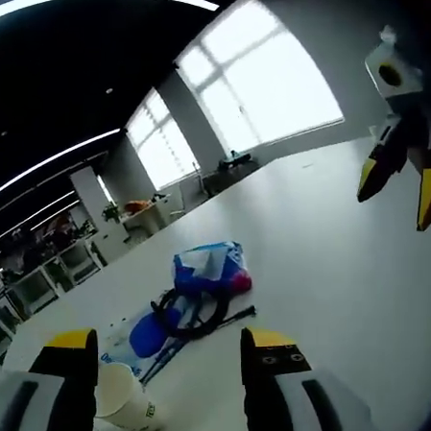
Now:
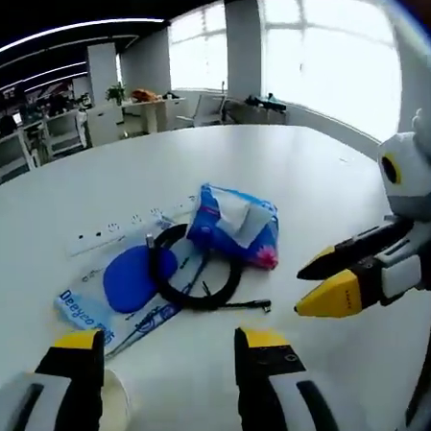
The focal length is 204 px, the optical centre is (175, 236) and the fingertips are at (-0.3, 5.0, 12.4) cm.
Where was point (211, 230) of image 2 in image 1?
[190, 280]
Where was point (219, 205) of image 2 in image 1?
[182, 261]
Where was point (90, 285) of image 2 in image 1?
[121, 347]
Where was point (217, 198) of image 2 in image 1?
[182, 257]
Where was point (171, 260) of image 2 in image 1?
[175, 313]
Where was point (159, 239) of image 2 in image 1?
[162, 303]
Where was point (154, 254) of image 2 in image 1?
[160, 313]
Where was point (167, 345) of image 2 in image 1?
[182, 367]
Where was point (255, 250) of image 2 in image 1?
[228, 278]
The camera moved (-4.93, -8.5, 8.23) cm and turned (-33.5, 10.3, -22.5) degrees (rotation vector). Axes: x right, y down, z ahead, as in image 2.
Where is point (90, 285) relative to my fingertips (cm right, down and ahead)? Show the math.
Match in image 1: (121, 347)
Lens distortion: too large to triangulate
Depth by eye ≈ 25.5 cm
Right of the camera ≈ -11.6 cm
Down from the camera ≈ 6.7 cm
Offset = (right, down, depth) - fingertips = (-11.6, 6.7, 25.5) - (-0.3, 5.0, 12.4) = (-11.3, 1.7, 13.1) cm
If I closed now, would that point be between the fingertips? no
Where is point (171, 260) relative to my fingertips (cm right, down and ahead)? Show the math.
Match in image 1: (175, 313)
Lens distortion: too large to triangulate
Depth by eye ≈ 27.7 cm
Right of the camera = (x - centre x) · depth / focal length = (171 - 175) · 27.7 / 204 = -0.5 cm
Down from the camera = (y - centre y) · depth / focal length = (260 - 236) · 27.7 / 204 = 3.3 cm
Offset = (right, down, depth) - fingertips = (-0.5, 3.3, 27.7) - (-0.3, 5.0, 12.4) = (-0.2, -1.7, 15.3) cm
If I closed now, would that point be between the fingertips? no
